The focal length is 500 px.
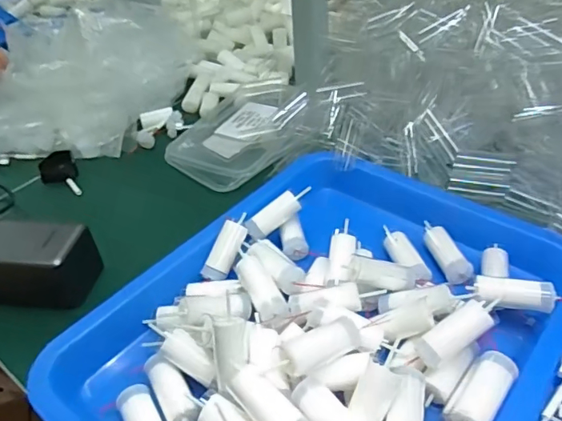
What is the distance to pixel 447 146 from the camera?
44.6 centimetres

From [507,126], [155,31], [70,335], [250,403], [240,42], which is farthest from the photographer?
[240,42]

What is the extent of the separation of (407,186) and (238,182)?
16.8 cm

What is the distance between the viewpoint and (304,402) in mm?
272

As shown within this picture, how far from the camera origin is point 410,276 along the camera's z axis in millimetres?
368

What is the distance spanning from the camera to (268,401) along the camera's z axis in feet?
0.871

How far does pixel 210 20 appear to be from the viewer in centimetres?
81.1

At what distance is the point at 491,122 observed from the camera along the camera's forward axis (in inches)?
18.40

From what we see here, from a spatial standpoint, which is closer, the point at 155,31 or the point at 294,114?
the point at 294,114

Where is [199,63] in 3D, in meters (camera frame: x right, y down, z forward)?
(-0.119, -0.216, 0.734)

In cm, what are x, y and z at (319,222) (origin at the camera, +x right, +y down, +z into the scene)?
(3.7, 1.2, 48.6)

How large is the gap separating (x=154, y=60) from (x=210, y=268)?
0.315 meters

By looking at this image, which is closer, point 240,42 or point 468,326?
point 468,326

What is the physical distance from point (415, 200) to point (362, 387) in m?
0.215

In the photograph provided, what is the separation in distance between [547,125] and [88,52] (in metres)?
0.471

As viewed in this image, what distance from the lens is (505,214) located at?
0.417m

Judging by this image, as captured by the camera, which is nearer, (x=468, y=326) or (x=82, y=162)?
(x=468, y=326)

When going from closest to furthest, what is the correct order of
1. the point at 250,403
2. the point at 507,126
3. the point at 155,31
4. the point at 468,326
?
1. the point at 250,403
2. the point at 468,326
3. the point at 507,126
4. the point at 155,31

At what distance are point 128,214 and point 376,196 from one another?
231 millimetres

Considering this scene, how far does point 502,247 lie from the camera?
40.3 centimetres

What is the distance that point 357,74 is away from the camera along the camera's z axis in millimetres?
559

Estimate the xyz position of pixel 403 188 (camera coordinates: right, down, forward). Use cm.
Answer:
(11.1, -2.0, 45.1)

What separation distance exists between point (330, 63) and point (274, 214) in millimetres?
247
